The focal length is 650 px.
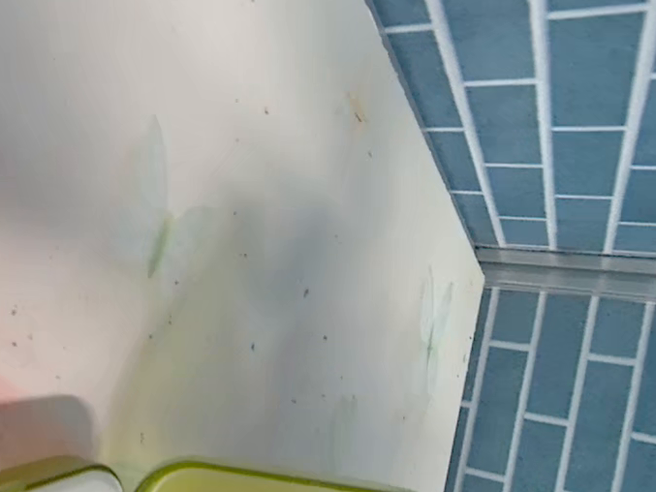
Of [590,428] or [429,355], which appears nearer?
[429,355]

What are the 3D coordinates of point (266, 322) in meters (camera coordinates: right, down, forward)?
(-0.021, 0.024, 0.223)

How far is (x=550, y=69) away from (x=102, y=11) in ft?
1.021

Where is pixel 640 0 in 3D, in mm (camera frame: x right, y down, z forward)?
(115, -90, 342)

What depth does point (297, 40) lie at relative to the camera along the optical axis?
0.222m

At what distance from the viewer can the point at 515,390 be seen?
0.750m

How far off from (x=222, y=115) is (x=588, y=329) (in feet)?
2.089

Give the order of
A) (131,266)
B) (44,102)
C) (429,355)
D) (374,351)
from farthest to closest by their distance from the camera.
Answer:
(429,355) > (374,351) > (131,266) > (44,102)

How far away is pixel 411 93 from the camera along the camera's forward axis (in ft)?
1.419

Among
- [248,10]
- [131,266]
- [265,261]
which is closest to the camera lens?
[131,266]

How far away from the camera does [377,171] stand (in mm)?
323

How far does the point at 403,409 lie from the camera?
0.446 m

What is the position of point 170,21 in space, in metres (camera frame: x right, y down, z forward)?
(-0.036, -0.048, 0.152)

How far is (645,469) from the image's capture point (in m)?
0.711

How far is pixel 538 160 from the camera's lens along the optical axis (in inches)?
20.46

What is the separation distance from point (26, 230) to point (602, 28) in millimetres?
313

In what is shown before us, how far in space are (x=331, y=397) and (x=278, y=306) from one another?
8.5 centimetres

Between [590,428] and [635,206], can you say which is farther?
[590,428]

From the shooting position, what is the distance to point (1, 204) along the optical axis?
0.342 ft

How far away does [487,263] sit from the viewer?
2.479 feet

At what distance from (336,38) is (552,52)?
0.539 feet

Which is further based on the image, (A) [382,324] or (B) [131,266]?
(A) [382,324]

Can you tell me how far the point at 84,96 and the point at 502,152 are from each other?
41.4cm
